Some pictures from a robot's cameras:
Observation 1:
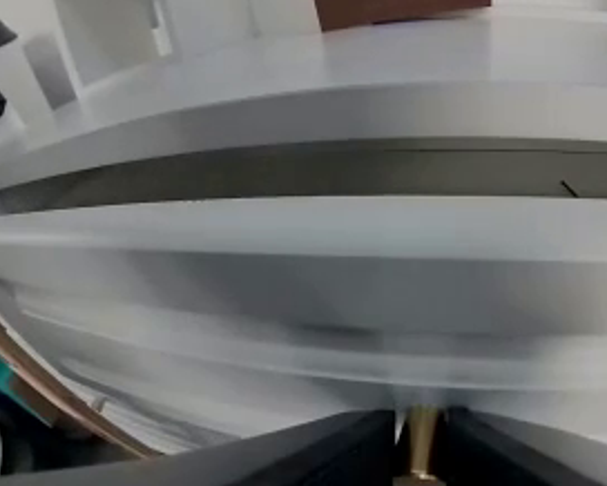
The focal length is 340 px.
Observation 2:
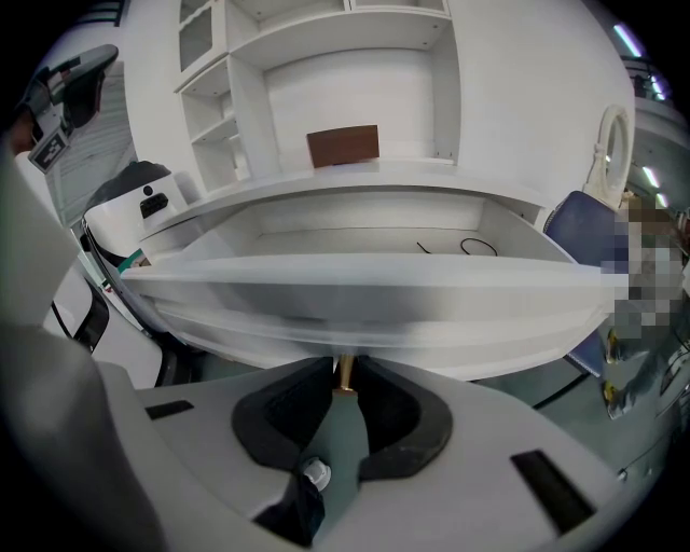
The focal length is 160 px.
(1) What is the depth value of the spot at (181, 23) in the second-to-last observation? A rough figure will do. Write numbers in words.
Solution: Four hundred seventy-two millimetres.
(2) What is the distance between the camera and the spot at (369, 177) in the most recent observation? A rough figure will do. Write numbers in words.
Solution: One hundred sixty-six millimetres.
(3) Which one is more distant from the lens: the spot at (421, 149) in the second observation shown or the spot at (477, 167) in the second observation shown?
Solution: The spot at (421, 149) in the second observation shown.
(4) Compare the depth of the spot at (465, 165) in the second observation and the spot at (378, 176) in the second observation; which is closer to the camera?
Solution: The spot at (378, 176) in the second observation.
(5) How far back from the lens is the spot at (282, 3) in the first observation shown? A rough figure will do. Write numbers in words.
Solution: Five hundred ninety-two millimetres.
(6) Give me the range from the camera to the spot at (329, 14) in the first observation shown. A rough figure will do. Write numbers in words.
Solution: Three hundred twenty-six millimetres.
